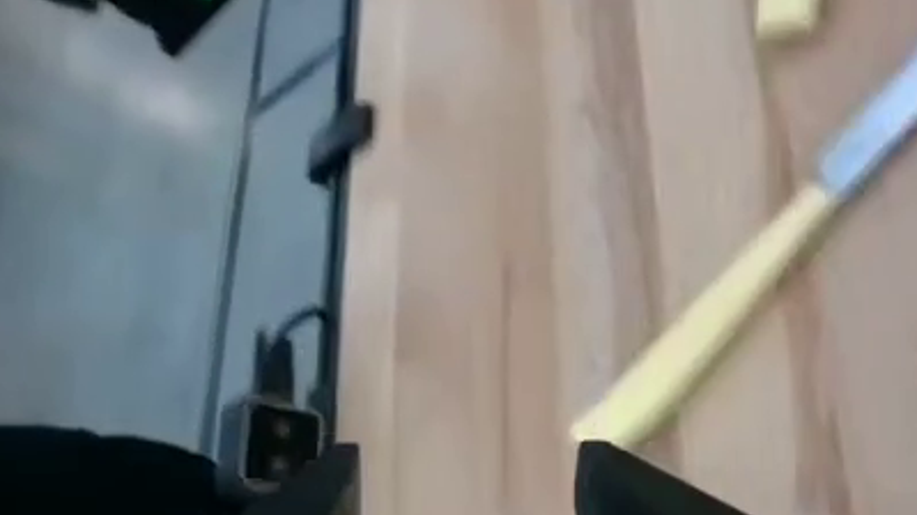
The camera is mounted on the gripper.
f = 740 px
the knife forward distance from tips along the approach axis (centimetres) = 13.2
the knife L/R of the gripper = right
